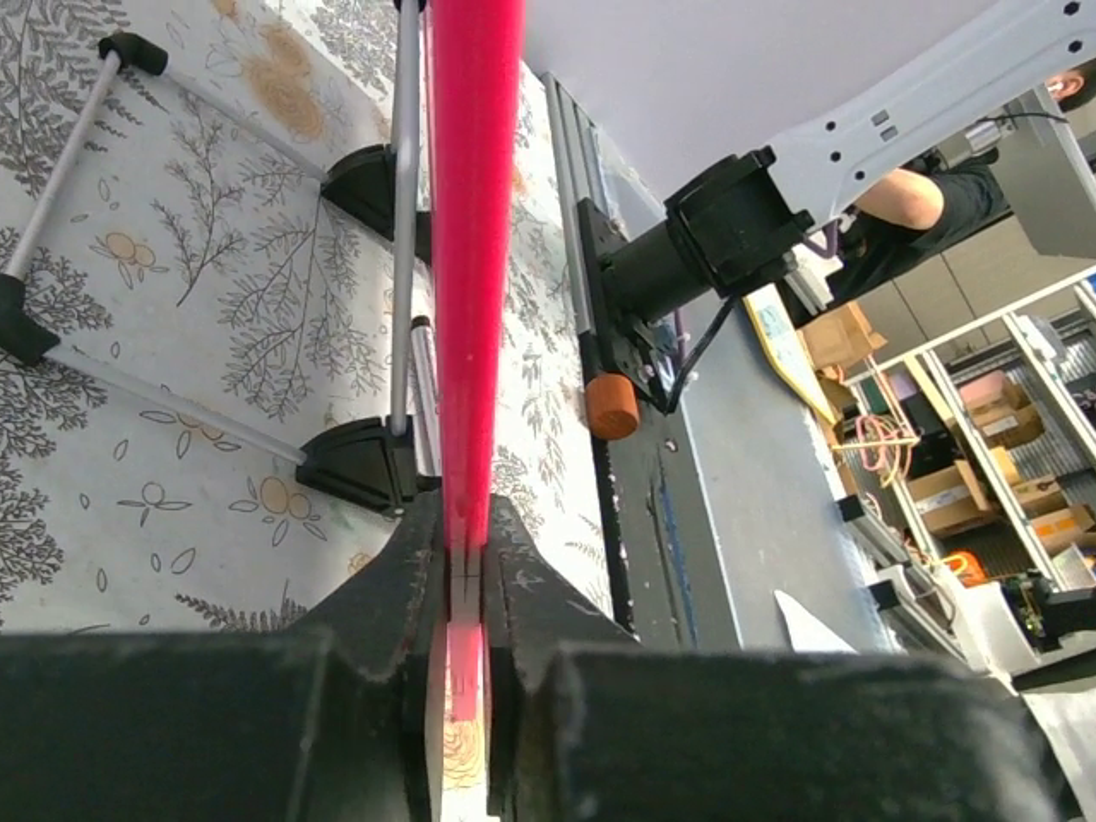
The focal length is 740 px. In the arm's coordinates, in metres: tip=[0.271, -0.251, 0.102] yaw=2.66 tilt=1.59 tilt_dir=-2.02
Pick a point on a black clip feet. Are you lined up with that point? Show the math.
Black clip feet: pixel (357, 466)
Spot straight below the gripper: (216, 651)
Gap right in the picture ≈ 0.025 m
Gap up in the picture ≈ 0.068 m
Picture right, in the arm's axes = (cos(yaw), sin(yaw)) = (cos(2.66), sin(2.66)) = (-0.886, 0.463)
Picture up, in the arm's axes = (-sin(yaw), cos(yaw)) = (-0.463, -0.886)
Move = gap right × picture right + gap up × picture up = 0.025 × (-0.886, 0.463) + 0.068 × (-0.463, -0.886) = (-0.054, -0.049) m
New position = tip + move = (0.271, -0.251) + (-0.054, -0.049) = (0.217, -0.300) m
Distance to move = √((-0.054)² + (-0.049)²) = 0.073 m
Lined up (within 0.02 m)? 0.073 ≥ 0.02, so no
